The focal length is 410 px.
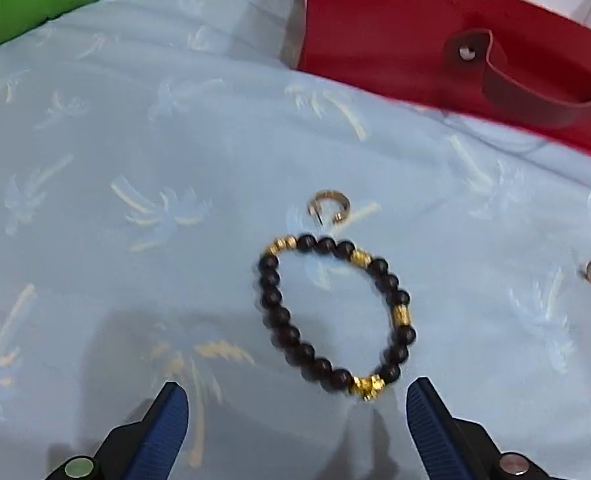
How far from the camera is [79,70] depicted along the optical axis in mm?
256

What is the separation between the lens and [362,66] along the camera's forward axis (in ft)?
0.750

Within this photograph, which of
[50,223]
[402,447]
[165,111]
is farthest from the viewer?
[165,111]

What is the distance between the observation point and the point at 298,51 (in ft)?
0.888

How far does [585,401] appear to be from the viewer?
0.132m

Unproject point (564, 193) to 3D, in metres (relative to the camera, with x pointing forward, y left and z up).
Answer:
(0.195, -0.154, 0.030)

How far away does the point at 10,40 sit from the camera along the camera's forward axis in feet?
1.026

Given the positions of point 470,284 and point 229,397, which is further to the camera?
point 470,284

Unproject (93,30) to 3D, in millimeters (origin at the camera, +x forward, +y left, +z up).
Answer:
(294, 177, 191)

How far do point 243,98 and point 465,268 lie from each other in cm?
15.2

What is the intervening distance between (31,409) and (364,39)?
0.802ft

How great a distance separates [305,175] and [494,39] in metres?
0.132

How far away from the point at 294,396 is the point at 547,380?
106 mm

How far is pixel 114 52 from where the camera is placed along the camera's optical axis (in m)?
0.266

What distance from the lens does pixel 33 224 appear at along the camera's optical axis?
0.170 meters

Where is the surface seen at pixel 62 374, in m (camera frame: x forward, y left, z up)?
(0.129, 0.089, -0.049)

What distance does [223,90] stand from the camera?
0.754 ft

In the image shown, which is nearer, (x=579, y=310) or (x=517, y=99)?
(x=579, y=310)

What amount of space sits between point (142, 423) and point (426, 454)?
0.244 ft

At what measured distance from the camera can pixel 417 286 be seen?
0.162 m

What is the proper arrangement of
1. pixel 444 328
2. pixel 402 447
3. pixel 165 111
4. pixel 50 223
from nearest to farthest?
pixel 402 447 < pixel 444 328 < pixel 50 223 < pixel 165 111

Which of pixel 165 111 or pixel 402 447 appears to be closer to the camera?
pixel 402 447

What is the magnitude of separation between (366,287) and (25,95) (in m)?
0.276
